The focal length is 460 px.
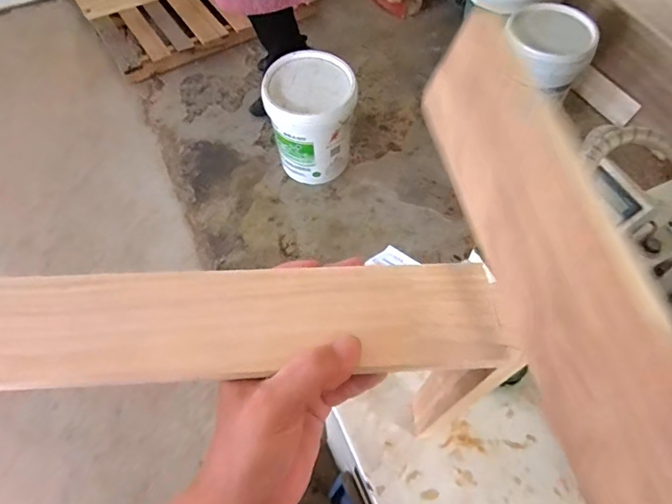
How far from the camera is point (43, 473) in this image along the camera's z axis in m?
1.187

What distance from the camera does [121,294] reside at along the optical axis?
0.260m

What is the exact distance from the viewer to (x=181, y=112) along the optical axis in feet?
5.864

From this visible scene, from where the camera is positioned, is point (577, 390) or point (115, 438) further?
point (115, 438)

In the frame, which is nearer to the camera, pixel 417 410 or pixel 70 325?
pixel 70 325

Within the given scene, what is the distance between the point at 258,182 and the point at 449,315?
4.709 feet

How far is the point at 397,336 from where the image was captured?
10.10 inches

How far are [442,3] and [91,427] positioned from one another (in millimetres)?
2055

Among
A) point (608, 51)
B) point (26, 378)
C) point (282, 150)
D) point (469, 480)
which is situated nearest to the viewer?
point (26, 378)

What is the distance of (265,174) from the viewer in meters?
1.657

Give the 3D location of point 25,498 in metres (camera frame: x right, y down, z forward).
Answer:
(-0.785, 0.623, 1.175)

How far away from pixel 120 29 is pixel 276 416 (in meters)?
2.123

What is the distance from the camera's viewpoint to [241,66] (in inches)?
74.63

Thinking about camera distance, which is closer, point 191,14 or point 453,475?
point 453,475

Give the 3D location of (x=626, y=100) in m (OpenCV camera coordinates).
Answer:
(1.034, -0.538, 1.653)

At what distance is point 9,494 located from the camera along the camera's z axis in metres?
1.176

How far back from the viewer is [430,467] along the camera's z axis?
19.16 inches

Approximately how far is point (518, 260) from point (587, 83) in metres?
1.839

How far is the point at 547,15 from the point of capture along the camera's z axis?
1.541m

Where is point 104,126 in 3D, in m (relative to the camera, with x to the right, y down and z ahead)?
(-0.881, -0.478, 1.770)

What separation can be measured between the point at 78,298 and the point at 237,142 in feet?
5.108

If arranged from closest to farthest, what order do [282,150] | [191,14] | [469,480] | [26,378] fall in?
1. [26,378]
2. [469,480]
3. [282,150]
4. [191,14]

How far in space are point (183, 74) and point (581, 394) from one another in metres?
1.966
